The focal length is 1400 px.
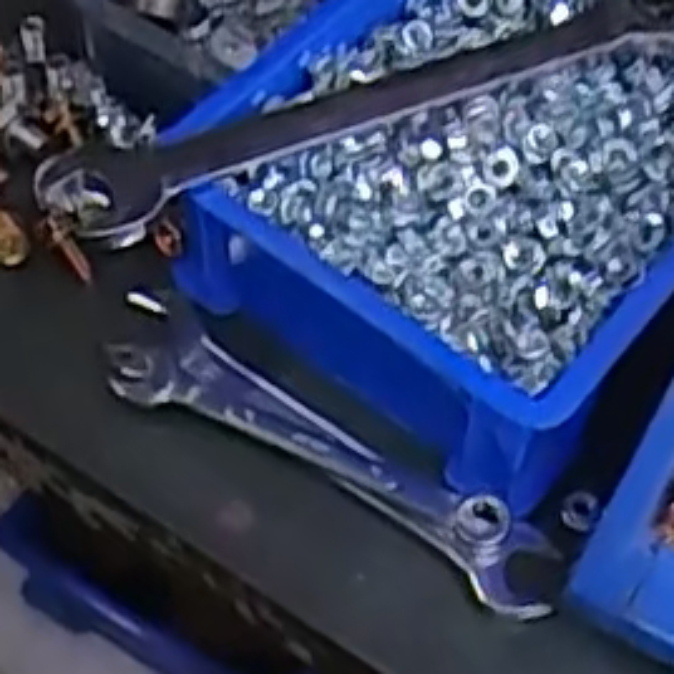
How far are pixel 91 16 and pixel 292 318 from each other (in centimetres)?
12.3

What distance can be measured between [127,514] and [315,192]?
11.0 centimetres

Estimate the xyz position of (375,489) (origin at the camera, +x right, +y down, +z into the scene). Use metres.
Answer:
(0.011, 0.045, 0.414)

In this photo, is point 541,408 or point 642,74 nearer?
point 541,408

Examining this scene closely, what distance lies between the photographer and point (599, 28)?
45.3 cm

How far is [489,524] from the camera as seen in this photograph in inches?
16.17

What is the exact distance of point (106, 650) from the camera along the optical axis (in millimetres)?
782

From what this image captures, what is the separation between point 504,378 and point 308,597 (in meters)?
0.083

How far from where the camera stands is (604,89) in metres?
0.450

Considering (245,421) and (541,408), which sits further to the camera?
(245,421)

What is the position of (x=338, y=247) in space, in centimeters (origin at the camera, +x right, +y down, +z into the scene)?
(0.0, -2.6, 41.0)

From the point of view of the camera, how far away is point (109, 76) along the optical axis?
1.541ft

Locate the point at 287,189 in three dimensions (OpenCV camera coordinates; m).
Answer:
(-0.015, -0.043, 0.413)

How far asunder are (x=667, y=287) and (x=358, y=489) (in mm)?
106

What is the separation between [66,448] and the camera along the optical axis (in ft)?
1.364

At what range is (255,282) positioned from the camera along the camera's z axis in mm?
469

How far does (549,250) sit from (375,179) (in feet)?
0.183

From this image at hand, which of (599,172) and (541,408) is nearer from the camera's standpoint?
(541,408)

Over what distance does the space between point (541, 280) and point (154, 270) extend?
0.130 m

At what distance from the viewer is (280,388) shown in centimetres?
44.0

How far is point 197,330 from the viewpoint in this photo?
1.445ft
